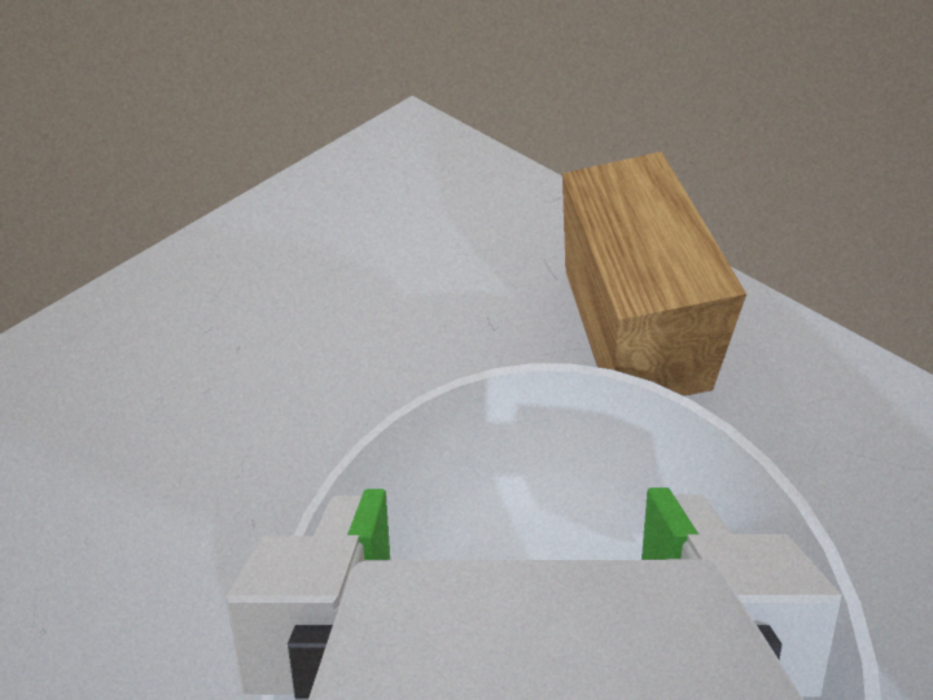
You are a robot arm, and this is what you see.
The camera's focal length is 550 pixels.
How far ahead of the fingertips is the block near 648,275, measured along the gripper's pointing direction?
~33 mm
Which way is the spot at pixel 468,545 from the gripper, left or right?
Left
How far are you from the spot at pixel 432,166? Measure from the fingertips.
~224 mm
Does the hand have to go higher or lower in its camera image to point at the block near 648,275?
Up
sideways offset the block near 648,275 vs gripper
Right 42 mm
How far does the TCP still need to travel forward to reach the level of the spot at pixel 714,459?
~11 mm
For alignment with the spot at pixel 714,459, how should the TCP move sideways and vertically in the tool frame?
Right 60 mm, up 17 mm
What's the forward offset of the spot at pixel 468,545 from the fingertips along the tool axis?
~16 mm
